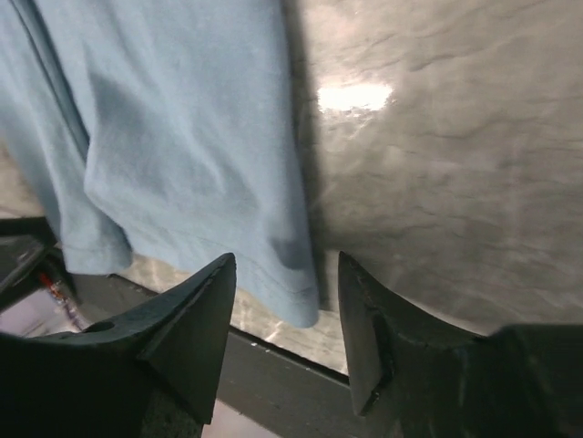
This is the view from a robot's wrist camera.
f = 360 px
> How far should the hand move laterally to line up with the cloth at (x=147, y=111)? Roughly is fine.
Left 3 inches.
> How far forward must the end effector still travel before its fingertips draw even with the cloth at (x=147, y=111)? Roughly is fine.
About 3 inches.
